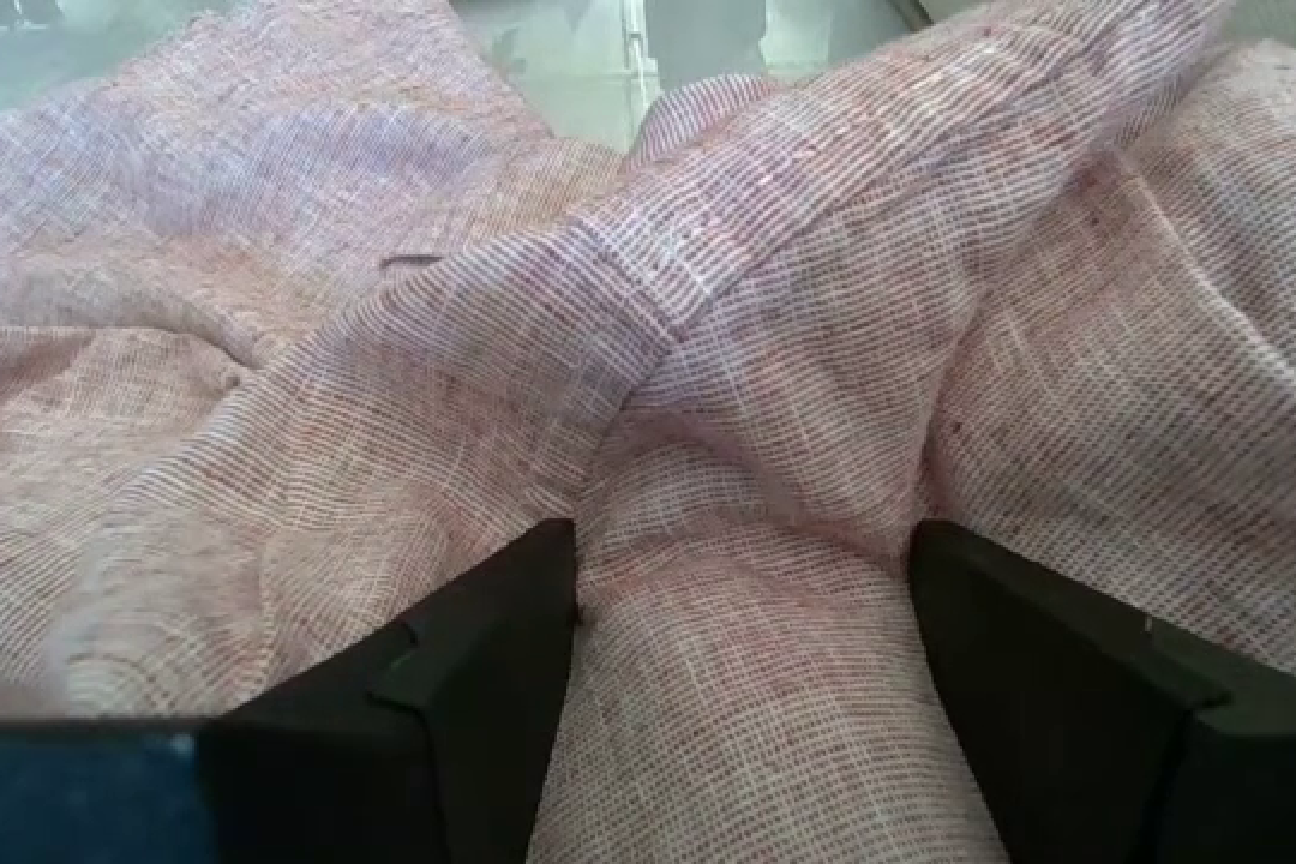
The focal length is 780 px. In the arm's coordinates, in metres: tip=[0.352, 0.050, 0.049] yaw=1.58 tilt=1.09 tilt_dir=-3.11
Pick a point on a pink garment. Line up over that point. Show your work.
Pink garment: at (1006, 284)
Spot straight below the gripper: (755, 564)
Offset right in the image ≈ 0.034 m
Offset up in the image ≈ 0.024 m
Image right, in the arm's axes = (cos(yaw), sin(yaw)) = (cos(1.58), sin(1.58)) = (-0.009, 1.000)
Image up, in the arm's axes = (-sin(yaw), cos(yaw)) = (-1.000, -0.009)
Move = offset right · image right + offset up · image up = 0.034 · (-0.009, 1.000) + 0.024 · (-1.000, -0.009) = (-0.024, 0.034) m
New position = tip + move = (0.352, 0.050) + (-0.024, 0.034) = (0.328, 0.084) m
Distance to move = √((-0.024)² + 0.034²) = 0.042 m
Lined up to begin with (within 0.02 m)? 0.042 ≥ 0.02, so no
